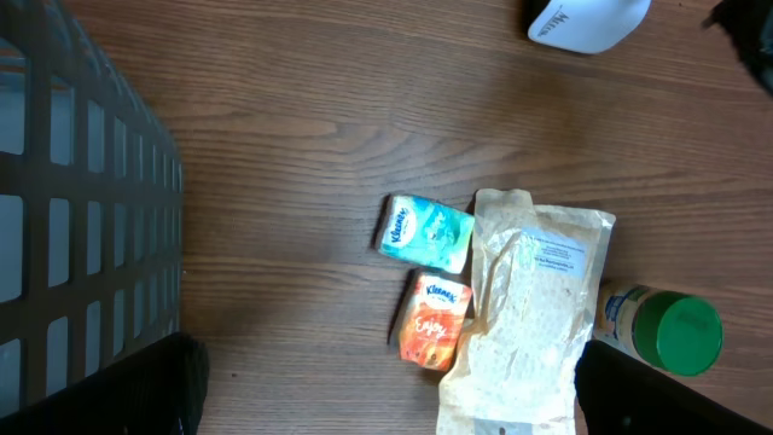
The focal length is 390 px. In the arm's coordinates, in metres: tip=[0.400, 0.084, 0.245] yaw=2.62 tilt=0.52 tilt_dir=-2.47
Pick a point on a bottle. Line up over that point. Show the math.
Bottle: at (658, 324)
Where the gripper would land: (327, 262)
Offset right in the image ≈ 0.259 m
Offset up in the image ≈ -0.045 m
Image right, in the arm's axes = (cos(yaw), sin(yaw)) = (cos(2.62), sin(2.62)) = (-0.867, 0.498)
Image up, in the arm's axes = (-sin(yaw), cos(yaw)) = (-0.498, -0.867)
Move = offset right × image right + offset up × image up = 0.259 × (-0.867, 0.498) + (-0.045) × (-0.498, -0.867) = (-0.202, 0.168) m
Target = tip + move = (0.400, 0.084) + (-0.202, 0.168) = (0.198, 0.252) m
Distance to move = √((-0.202)² + 0.168²) = 0.263 m
Lined up already (within 0.02 m)? 0.263 ≥ 0.02, so no
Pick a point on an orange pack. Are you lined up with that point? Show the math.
Orange pack: at (428, 326)
Where the gripper would land: (327, 262)
Offset right in the image ≈ 0.083 m
Offset up in the image ≈ -0.053 m
Image right, in the arm's axes = (cos(yaw), sin(yaw)) = (cos(2.62), sin(2.62)) = (-0.867, 0.498)
Image up, in the arm's axes = (-sin(yaw), cos(yaw)) = (-0.498, -0.867)
Move = offset right × image right + offset up × image up = 0.083 × (-0.867, 0.498) + (-0.053) × (-0.498, -0.867) = (-0.046, 0.087) m
Target = tip + move = (0.400, 0.084) + (-0.046, 0.087) = (0.354, 0.171) m
Distance to move = √((-0.046)² + 0.087²) = 0.098 m
Lined up (within 0.02 m)? 0.098 ≥ 0.02, so no
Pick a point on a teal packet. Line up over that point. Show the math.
Teal packet: at (425, 231)
Where the gripper would land: (327, 262)
Offset right in the image ≈ 0.079 m
Offset up in the image ≈ 0.028 m
Image right, in the arm's axes = (cos(yaw), sin(yaw)) = (cos(2.62), sin(2.62)) = (-0.867, 0.498)
Image up, in the arm's axes = (-sin(yaw), cos(yaw)) = (-0.498, -0.867)
Move = offset right × image right + offset up × image up = 0.079 × (-0.867, 0.498) + 0.028 × (-0.498, -0.867) = (-0.082, 0.015) m
Target = tip + move = (0.400, 0.084) + (-0.082, 0.015) = (0.318, 0.099) m
Distance to move = √((-0.082)² + 0.015²) = 0.083 m
Lined up already (within 0.02 m)? 0.083 ≥ 0.02, so no
